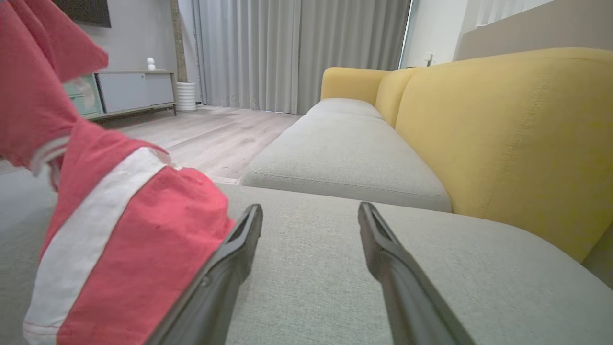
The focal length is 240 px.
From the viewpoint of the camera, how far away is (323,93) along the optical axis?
2757 millimetres

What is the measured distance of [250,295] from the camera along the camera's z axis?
0.717 feet

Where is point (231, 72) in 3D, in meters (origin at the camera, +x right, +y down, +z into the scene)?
(-1.150, -1.815, 3.562)

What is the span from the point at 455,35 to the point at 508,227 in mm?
1648

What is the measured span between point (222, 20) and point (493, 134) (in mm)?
3952

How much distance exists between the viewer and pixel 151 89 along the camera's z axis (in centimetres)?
241.2

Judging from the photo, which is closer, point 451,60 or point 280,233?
point 280,233

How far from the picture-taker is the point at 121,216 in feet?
0.647

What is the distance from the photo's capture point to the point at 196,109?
338.6 cm

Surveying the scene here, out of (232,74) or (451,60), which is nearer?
(451,60)

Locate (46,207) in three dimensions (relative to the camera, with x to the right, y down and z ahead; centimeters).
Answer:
(-35.3, 2.2, 30.5)

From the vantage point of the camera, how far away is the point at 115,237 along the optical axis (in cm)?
19.1

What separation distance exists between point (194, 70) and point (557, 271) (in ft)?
14.161

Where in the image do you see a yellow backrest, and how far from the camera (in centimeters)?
(503,134), 49.1 centimeters

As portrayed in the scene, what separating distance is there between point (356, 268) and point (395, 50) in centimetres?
368.1

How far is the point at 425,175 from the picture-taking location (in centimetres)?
66.4

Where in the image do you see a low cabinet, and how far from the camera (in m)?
(125, 91), 2.111 m

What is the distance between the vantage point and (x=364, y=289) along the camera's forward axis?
0.237m

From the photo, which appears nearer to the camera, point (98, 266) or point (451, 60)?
point (98, 266)

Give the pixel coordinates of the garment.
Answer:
(134, 230)
